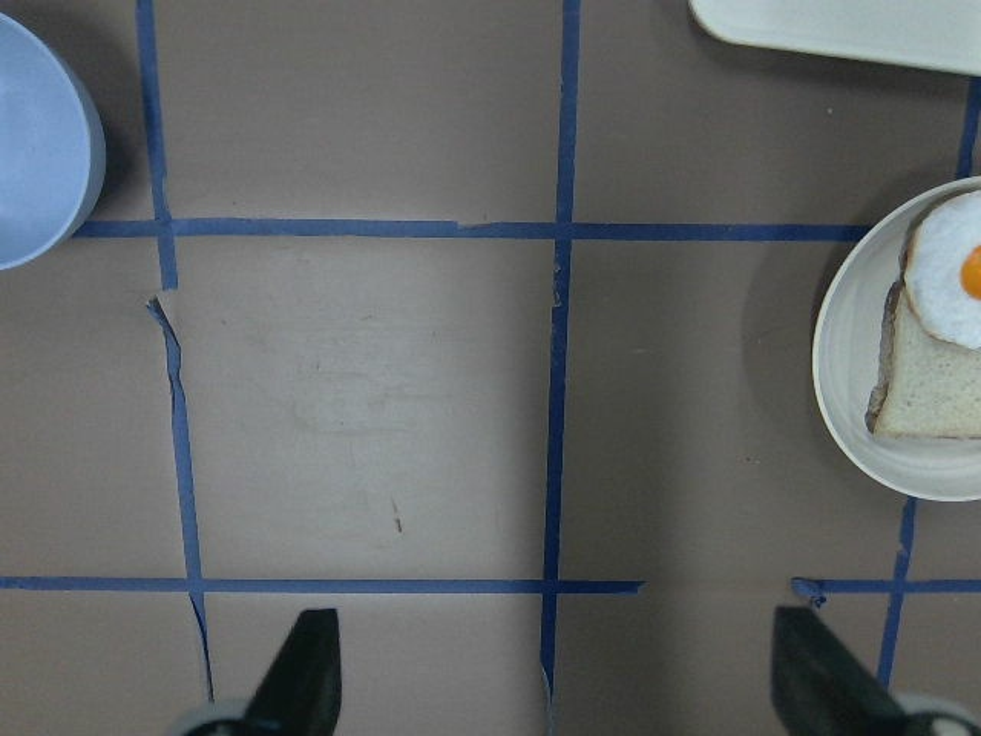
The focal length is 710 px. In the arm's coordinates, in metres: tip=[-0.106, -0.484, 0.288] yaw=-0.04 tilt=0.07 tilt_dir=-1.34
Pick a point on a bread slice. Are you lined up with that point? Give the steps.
Bread slice: at (928, 391)
Going straight down, the gripper lands at: (508, 377)
Gap right in the picture ≈ 0.259 m
Gap up in the picture ≈ -0.013 m
Picture right, in the arm's axes = (cos(yaw), sin(yaw)) = (cos(-0.04), sin(-0.04)) = (0.999, -0.040)
Picture up, in the arm's axes = (-sin(yaw), cos(yaw)) = (0.040, 0.999)
Move = gap right × picture right + gap up × picture up = 0.259 × (0.999, -0.040) + (-0.013) × (0.040, 0.999) = (0.258, -0.023) m
Target = tip + move = (-0.106, -0.484) + (0.258, -0.023) = (0.152, -0.507) m
Length of the move = √(0.258² + (-0.023)²) = 0.259 m
Lined up (within 0.02 m)? 0.259 ≥ 0.02, so no
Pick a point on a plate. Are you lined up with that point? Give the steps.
Plate: at (928, 468)
Going straight down, the gripper lands at: (508, 377)
Gap right in the picture ≈ 0.270 m
Gap up in the picture ≈ -0.065 m
Picture right, in the arm's axes = (cos(yaw), sin(yaw)) = (cos(-0.04), sin(-0.04)) = (0.999, -0.040)
Picture up, in the arm's axes = (-sin(yaw), cos(yaw)) = (0.040, 0.999)
Move = gap right × picture right + gap up × picture up = 0.270 × (0.999, -0.040) + (-0.065) × (0.040, 0.999) = (0.267, -0.076) m
Target = tip + move = (-0.106, -0.484) + (0.267, -0.076) = (0.161, -0.560) m
Length of the move = √(0.267² + (-0.076)²) = 0.278 m
Lined up (within 0.02 m)? 0.278 ≥ 0.02, so no
